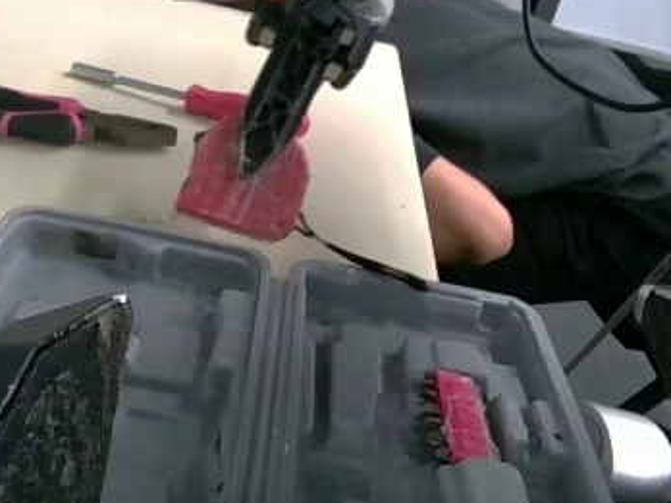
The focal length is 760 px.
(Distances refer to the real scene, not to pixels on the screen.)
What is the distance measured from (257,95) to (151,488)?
0.199 metres

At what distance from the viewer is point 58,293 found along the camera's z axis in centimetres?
29.4

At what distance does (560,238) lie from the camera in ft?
2.843

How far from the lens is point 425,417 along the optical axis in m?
0.282

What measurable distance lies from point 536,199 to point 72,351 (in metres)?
0.835

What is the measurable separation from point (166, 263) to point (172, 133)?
0.140m

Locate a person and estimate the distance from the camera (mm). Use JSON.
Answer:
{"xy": [473, 105], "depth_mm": 854}

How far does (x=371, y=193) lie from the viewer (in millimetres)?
445

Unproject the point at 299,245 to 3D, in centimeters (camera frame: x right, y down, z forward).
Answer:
(-1.8, -0.3, 37.8)

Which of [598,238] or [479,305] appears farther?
[598,238]

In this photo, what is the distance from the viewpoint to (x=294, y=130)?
1.218 feet

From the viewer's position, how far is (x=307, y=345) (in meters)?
0.301

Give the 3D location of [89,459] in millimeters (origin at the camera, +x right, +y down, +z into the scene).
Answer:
(-27, 23, 84)

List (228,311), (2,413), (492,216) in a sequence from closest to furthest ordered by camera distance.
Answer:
(2,413) < (228,311) < (492,216)

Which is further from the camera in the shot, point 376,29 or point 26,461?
point 376,29

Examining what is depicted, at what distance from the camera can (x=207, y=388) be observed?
0.265 meters

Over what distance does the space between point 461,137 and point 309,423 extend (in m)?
0.637

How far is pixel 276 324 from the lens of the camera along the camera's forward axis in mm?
305
